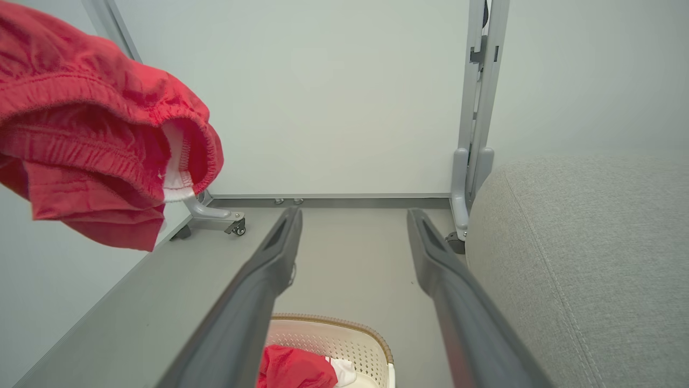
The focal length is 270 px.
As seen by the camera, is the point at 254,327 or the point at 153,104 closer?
the point at 254,327

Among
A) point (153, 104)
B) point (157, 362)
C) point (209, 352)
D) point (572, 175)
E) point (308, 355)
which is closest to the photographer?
point (209, 352)

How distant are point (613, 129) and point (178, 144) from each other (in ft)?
3.114

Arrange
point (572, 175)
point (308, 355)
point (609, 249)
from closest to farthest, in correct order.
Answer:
point (609, 249)
point (572, 175)
point (308, 355)

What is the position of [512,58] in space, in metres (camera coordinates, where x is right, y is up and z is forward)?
(0.405, 0.321, 0.624)

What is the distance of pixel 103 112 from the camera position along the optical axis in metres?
0.152

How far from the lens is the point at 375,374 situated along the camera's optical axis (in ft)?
1.593

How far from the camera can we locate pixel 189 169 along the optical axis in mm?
202

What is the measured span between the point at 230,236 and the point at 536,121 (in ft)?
3.406

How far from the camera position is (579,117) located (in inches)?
25.95

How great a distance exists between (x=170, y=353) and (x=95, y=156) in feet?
2.277

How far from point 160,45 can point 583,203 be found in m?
1.080

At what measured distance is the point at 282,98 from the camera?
0.801m

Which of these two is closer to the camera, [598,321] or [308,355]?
[598,321]

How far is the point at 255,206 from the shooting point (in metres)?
1.120

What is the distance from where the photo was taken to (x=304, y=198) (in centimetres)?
100.5

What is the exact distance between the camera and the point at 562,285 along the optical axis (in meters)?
0.283

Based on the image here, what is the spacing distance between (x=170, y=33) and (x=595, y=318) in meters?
1.074

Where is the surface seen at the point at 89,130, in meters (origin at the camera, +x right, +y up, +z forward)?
(-0.148, 0.036, 0.149)

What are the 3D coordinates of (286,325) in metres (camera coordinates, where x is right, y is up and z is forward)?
(-0.110, -0.257, 0.509)

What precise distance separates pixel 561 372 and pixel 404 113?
0.649 m

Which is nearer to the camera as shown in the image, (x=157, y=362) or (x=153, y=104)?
(x=153, y=104)

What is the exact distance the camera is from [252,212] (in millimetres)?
1081
